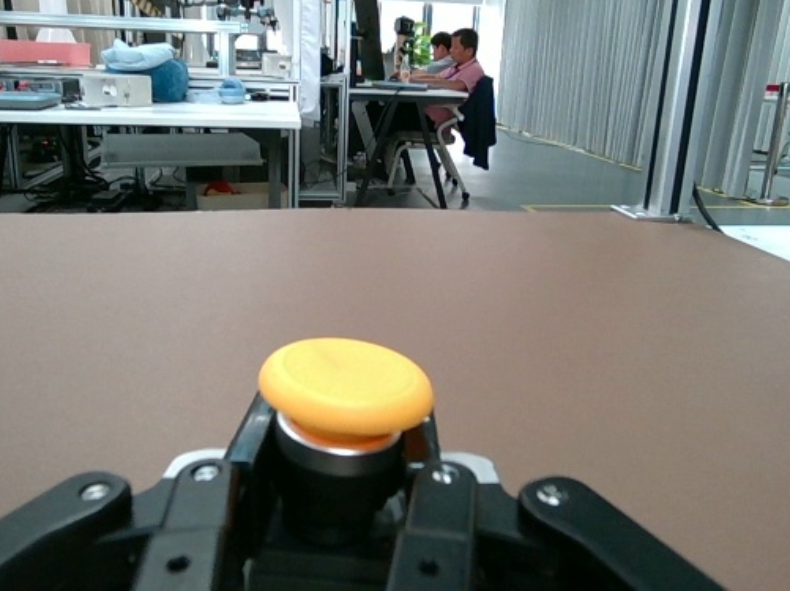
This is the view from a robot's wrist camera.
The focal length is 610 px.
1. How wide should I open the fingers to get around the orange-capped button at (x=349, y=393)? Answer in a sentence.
I'd put it at 3.7 cm.
